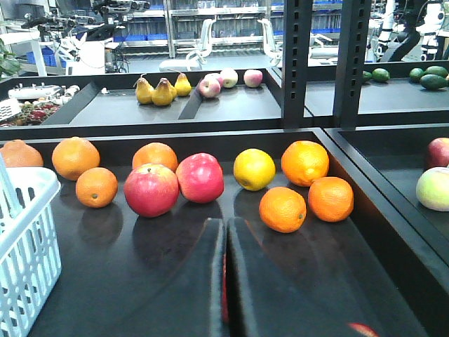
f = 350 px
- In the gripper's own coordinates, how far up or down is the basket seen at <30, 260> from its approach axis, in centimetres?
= 18 down
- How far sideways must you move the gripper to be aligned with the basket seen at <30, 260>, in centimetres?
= 22 to the left
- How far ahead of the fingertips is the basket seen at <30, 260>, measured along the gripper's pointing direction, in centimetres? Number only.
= 23
